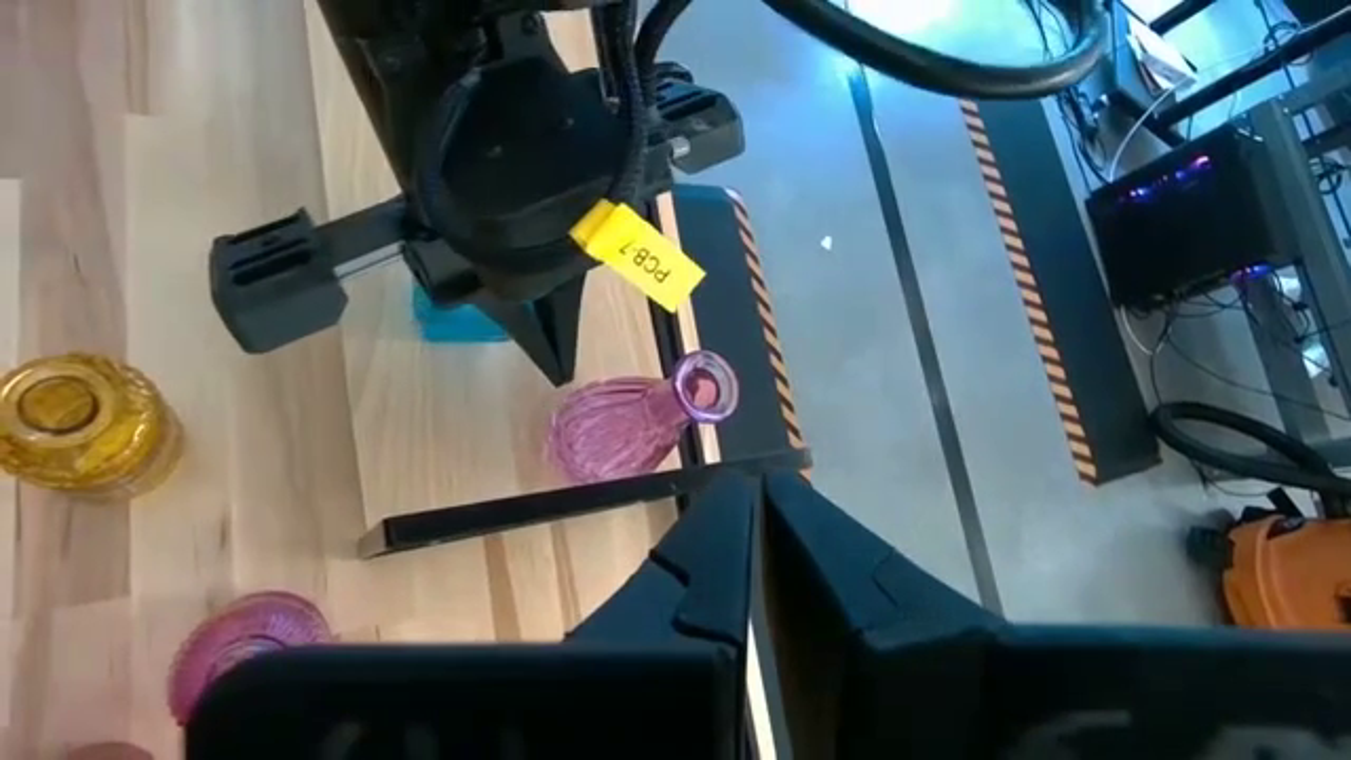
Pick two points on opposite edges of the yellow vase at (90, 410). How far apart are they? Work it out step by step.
Real size ≈ 6.2 cm
Edge pixels: (90, 355), (90, 495)
Size in pixels = 495 - 355 = 140 px
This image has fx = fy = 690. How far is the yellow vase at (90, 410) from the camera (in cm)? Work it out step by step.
Distance = focal length * real size / size in pixels = 690 * 6.2 / 140 = 30.6 cm
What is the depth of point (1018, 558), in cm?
189.6
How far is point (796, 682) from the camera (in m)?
0.081
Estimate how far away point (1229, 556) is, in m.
2.271
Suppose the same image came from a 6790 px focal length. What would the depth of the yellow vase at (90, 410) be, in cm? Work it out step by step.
Distance = focal length * real size / size in pixels = 6790 * 6.2 / 140 = 300.7 cm
